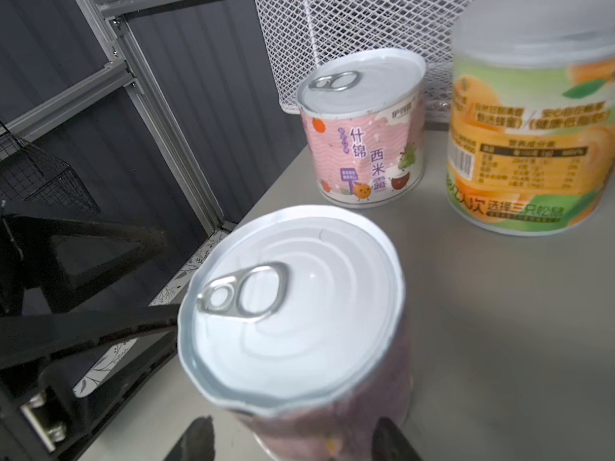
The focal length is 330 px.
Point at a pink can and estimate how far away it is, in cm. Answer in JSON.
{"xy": [361, 97], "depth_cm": 18.1}
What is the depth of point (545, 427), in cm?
11.5
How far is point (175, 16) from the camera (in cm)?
51.1
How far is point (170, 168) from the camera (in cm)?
76.1
